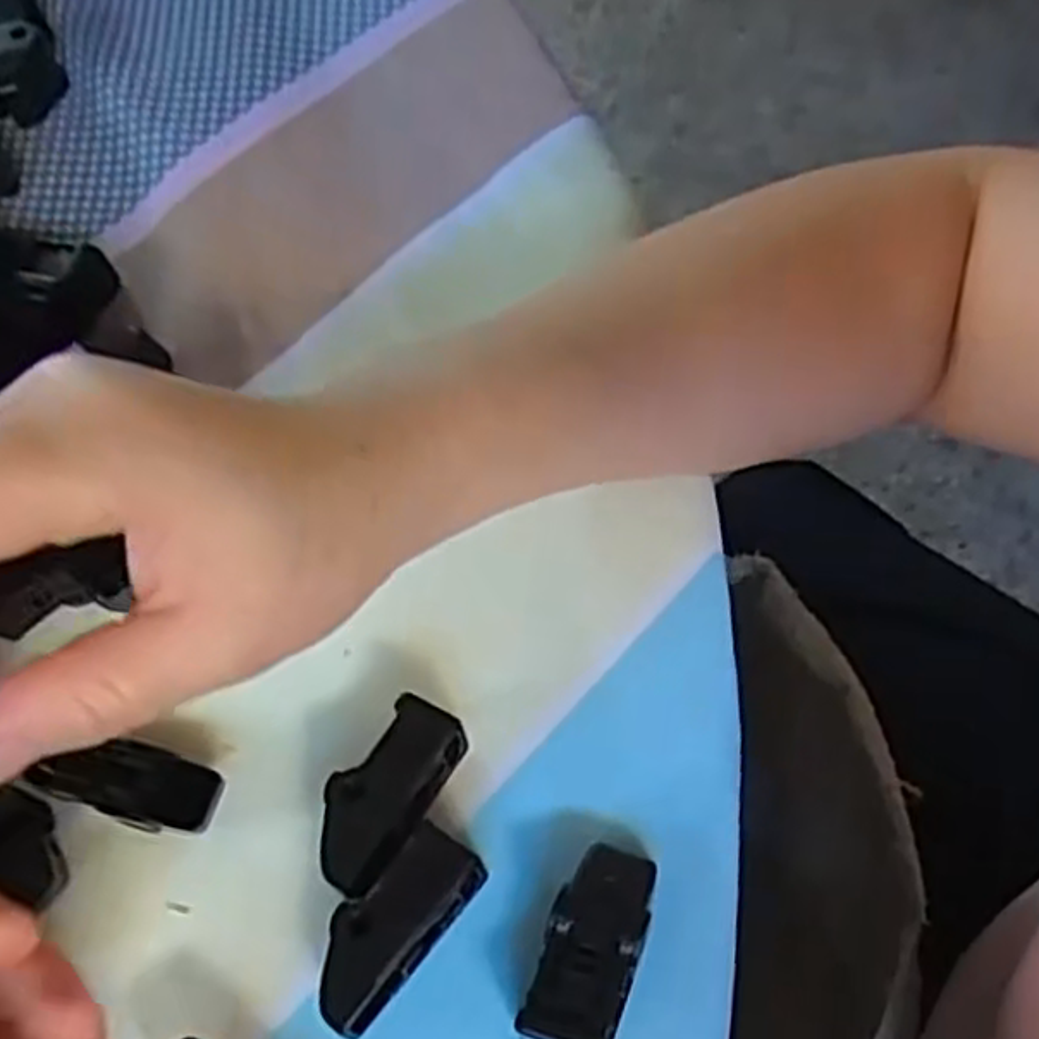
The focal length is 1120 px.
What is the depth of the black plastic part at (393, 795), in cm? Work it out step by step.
Endpoints: (451, 713), (323, 875)
Actual size ≈ 5.1 cm
Size in pixels = √((451 - 323)² + (875 - 713)²) = 206 px
Depth = focal length × actual size / size in pixels = 1120 × 5.1 / 206 = 27.7 cm
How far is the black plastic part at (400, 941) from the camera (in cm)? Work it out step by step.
Endpoints: (463, 844), (322, 1016)
Actual size ≈ 5.3 cm
Size in pixels = √((463 - 322)² + (1016 - 844)²) = 222 px
Depth = focal length × actual size / size in pixels = 1120 × 5.3 / 222 = 26.7 cm
